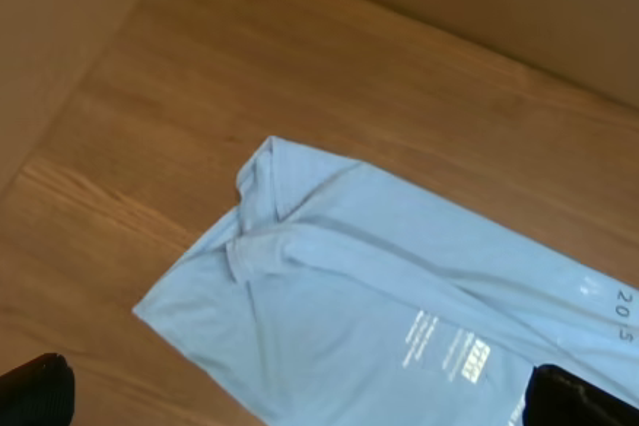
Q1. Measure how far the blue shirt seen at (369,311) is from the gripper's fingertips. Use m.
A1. around 0.431 metres

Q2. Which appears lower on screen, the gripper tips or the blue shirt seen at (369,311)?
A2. the gripper tips

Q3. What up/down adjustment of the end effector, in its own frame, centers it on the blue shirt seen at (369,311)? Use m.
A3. 0.250 metres down

